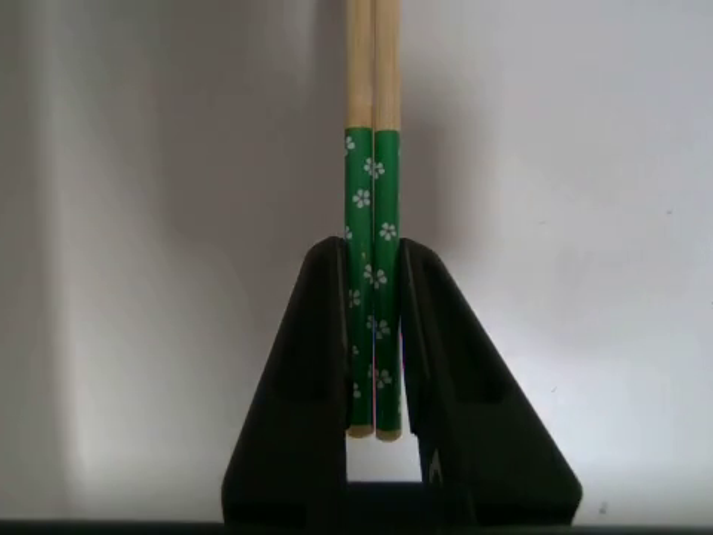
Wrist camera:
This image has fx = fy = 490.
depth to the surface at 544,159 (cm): 15.4
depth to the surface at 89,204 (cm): 15.0
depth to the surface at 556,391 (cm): 16.8
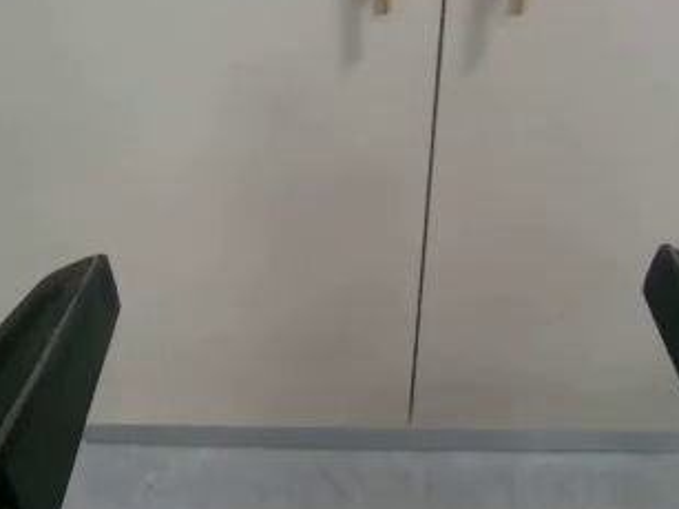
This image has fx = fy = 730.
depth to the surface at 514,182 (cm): 49.3
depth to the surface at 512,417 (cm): 65.6
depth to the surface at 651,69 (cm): 44.3
